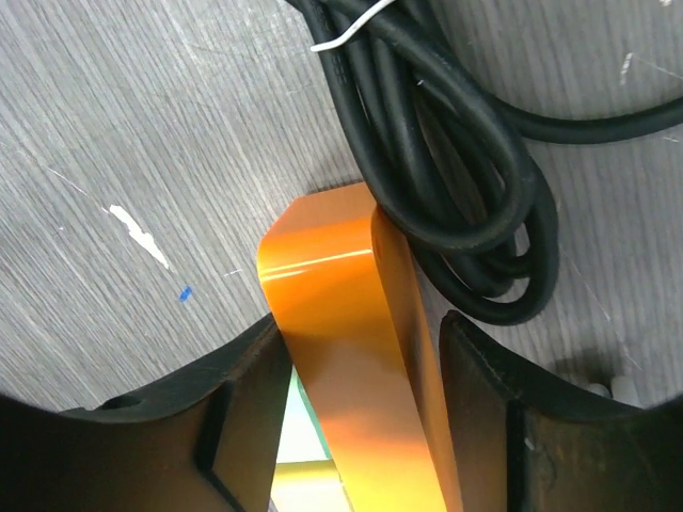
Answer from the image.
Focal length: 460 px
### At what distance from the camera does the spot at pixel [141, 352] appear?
7.9 in

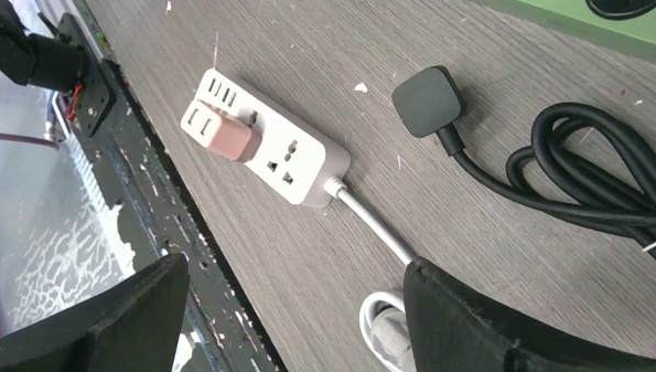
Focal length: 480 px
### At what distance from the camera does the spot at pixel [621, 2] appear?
9.2 in

